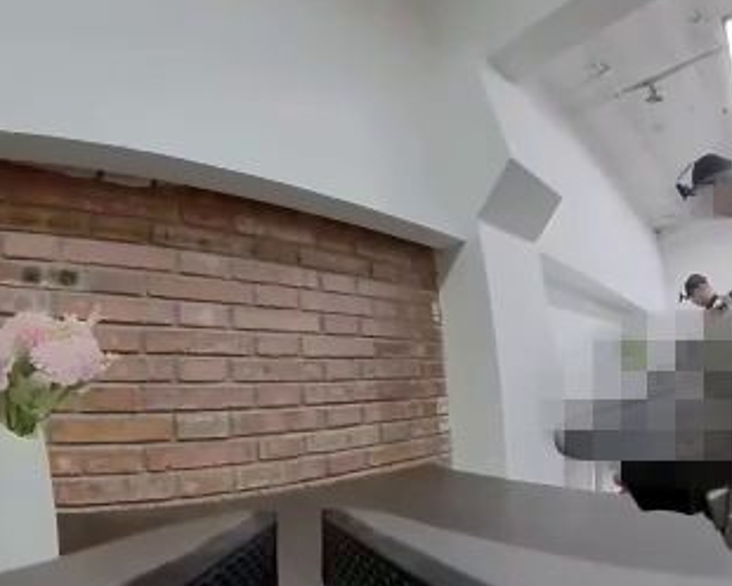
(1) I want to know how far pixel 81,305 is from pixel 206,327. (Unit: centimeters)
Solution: 26.6
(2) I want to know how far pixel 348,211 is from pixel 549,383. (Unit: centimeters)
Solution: 93.9
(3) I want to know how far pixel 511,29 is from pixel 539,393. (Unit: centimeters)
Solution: 136.2
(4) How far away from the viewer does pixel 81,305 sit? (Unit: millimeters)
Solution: 558
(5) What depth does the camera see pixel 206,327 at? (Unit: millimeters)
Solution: 718
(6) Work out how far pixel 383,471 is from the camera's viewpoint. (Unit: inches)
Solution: 36.1
